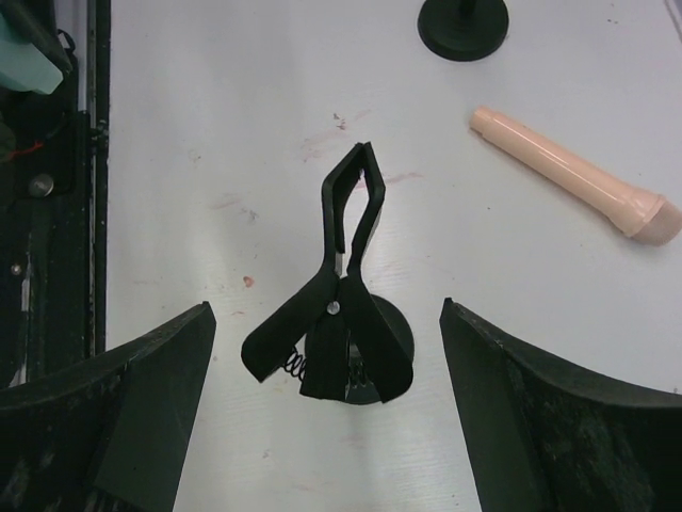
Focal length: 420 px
(1) Depth of the point at (135, 428) from the viewer?
1) 18 centimetres
2) 9 centimetres
Solution: 2
(2) Let me know the depth of the point at (361, 134).
1) 31 centimetres
2) 49 centimetres
3) 76 centimetres
Solution: 2
(3) What's the distance from my viewpoint to the point at (197, 281)?
1) 97 centimetres
2) 45 centimetres
Solution: 2
(4) How much distance separates the camera from the point at (611, 101)?
1) 48 centimetres
2) 96 centimetres
Solution: 1
(5) Give me the range from the camera to the point at (561, 29).
1) 51 centimetres
2) 27 centimetres
Solution: 1
(6) Report the depth value at the point at (153, 155).
1) 50 centimetres
2) 33 centimetres
Solution: 1
(7) What's the camera depth reading for the point at (482, 163)?
1) 47 centimetres
2) 27 centimetres
3) 81 centimetres
4) 16 centimetres
Solution: 1
